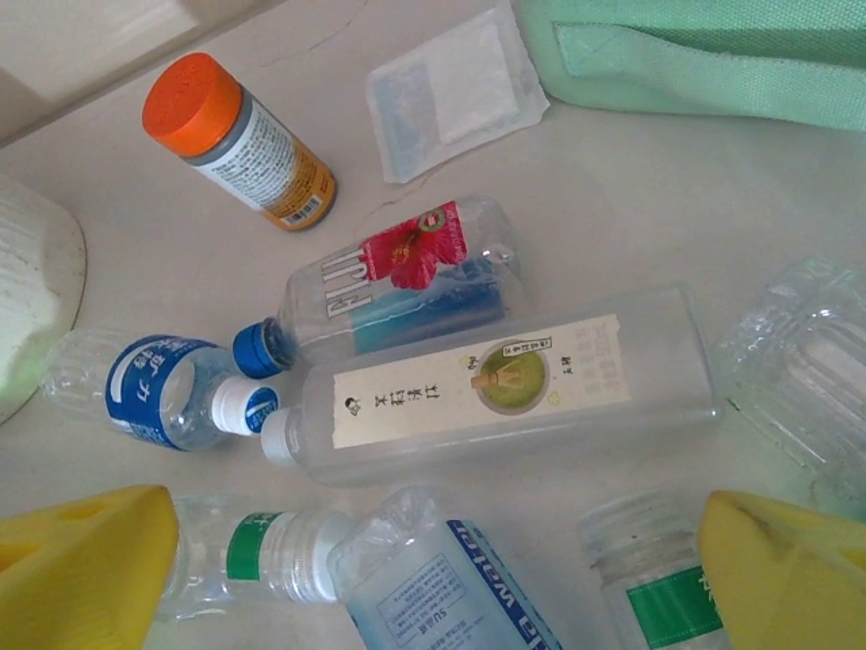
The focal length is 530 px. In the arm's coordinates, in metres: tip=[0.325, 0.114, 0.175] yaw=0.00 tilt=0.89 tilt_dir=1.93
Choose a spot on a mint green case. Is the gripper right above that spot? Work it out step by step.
Mint green case: at (782, 60)
Going straight down, the gripper lands at: (581, 518)
Error right in the image ≈ 0.097 m
Error up in the image ≈ 0.159 m
Image right, in the arm's axes = (cos(yaw), sin(yaw)) = (cos(0.00), sin(0.00)) = (1.000, 0.000)
Image up, in the arm's axes = (-sin(yaw), cos(yaw)) = (0.000, 1.000)
Move = error right × image right + error up × image up = 0.097 × (1.000, 0.000) + 0.159 × (0.000, 1.000) = (0.097, 0.159) m
Goal = tip + move = (0.325, 0.114) + (0.097, 0.159) = (0.422, 0.273) m
Distance to move = √(0.097² + 0.159²) = 0.186 m
Lined up (within 0.02 m)? 0.186 ≥ 0.02, so no
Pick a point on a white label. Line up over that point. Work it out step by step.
White label: at (563, 369)
Going straight down, the gripper lands at: (581, 518)
Error right in the image ≈ 0.007 m, ignoring height (the point only appears left of the landing spot because of the viewpoint)
Error up in the image ≈ 0.052 m
Image right, in the arm's axes = (cos(yaw), sin(yaw)) = (cos(0.00), sin(0.00)) = (1.000, 0.000)
Image up, in the arm's axes = (-sin(yaw), cos(yaw)) = (0.000, 1.000)
Move = error right × image right + error up × image up = 0.007 × (1.000, 0.000) + 0.052 × (0.000, 1.000) = (0.007, 0.052) m
Goal = tip + move = (0.325, 0.114) + (0.007, 0.052) = (0.332, 0.166) m
Distance to move = √(0.007² + 0.052²) = 0.052 m
Already lined up (within 0.02 m)? 0.052 ≥ 0.02, so no
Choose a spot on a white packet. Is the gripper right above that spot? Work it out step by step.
White packet: at (464, 88)
Going straight down, the gripper lands at: (581, 518)
Error right in the image ≈ -0.047 m
Error up in the image ≈ 0.247 m
Image right, in the arm's axes = (cos(yaw), sin(yaw)) = (cos(0.00), sin(0.00)) = (1.000, 0.000)
Image up, in the arm's axes = (-sin(yaw), cos(yaw)) = (0.000, 1.000)
Move = error right × image right + error up × image up = -0.047 × (1.000, 0.000) + 0.247 × (0.000, 1.000) = (-0.047, 0.247) m
Goal = tip + move = (0.325, 0.114) + (-0.047, 0.247) = (0.278, 0.361) m
Distance to move = √((-0.047)² + 0.247²) = 0.251 m
Lined up (within 0.02 m)? 0.251 ≥ 0.02, so no
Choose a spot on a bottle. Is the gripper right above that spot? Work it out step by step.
Bottle: at (172, 392)
Going straight down, the gripper lands at: (581, 518)
Error right in the image ≈ -0.195 m
Error up in the image ≈ 0.060 m
Image right, in the arm's axes = (cos(yaw), sin(yaw)) = (cos(0.00), sin(0.00)) = (1.000, 0.000)
Image up, in the arm's axes = (-sin(yaw), cos(yaw)) = (0.000, 1.000)
Move = error right × image right + error up × image up = -0.195 × (1.000, 0.000) + 0.060 × (0.000, 1.000) = (-0.195, 0.060) m
Goal = tip + move = (0.325, 0.114) + (-0.195, 0.060) = (0.130, 0.174) m
Distance to move = √((-0.195)² + 0.060²) = 0.204 m
Lined up (within 0.02 m)? 0.204 ≥ 0.02, so no
